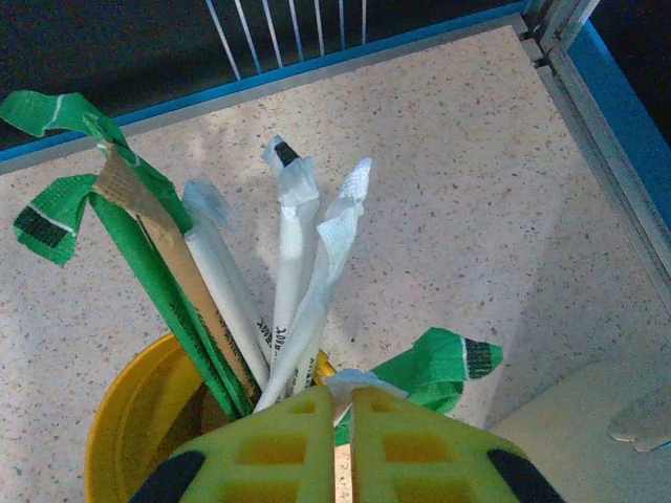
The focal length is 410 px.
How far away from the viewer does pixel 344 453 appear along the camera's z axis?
9.92 inches

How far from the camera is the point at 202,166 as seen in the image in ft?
1.02

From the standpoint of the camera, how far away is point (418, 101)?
1.048ft

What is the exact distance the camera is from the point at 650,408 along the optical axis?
0.15m

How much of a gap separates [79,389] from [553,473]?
0.28 meters

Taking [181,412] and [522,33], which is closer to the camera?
[181,412]

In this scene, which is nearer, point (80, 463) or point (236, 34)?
point (80, 463)

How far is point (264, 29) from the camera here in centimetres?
30.8

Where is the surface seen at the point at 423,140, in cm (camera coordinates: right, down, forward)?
(6.5, -8.7, 31.0)

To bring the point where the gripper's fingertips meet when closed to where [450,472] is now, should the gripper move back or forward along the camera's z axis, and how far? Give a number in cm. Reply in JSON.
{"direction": "back", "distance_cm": 3.5}

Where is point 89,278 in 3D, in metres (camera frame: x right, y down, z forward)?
(-0.177, 0.016, 0.292)

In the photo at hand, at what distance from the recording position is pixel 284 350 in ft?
0.40

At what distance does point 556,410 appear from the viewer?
0.21 meters

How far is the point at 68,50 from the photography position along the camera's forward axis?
0.28 meters

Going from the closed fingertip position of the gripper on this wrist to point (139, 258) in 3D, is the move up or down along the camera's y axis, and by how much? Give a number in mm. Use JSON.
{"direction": "up", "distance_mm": 34}

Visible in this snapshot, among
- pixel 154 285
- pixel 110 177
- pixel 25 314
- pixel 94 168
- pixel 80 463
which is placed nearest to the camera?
pixel 110 177

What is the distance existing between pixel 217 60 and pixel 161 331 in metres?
0.21

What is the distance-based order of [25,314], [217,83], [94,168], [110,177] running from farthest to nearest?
[217,83] → [94,168] → [25,314] → [110,177]

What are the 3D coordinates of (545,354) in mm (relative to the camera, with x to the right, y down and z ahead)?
(135, 64, 263)

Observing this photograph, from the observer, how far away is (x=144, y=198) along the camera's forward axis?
0.297ft

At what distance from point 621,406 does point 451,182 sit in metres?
0.18

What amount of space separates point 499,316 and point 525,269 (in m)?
0.04

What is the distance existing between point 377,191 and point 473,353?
0.20 meters

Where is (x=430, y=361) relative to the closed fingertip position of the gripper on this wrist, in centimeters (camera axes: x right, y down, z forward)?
(2.3, -0.7, 1.5)

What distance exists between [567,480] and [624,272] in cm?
18.5

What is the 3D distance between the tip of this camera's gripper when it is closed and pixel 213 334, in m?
0.06

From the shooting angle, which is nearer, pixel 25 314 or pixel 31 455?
pixel 31 455
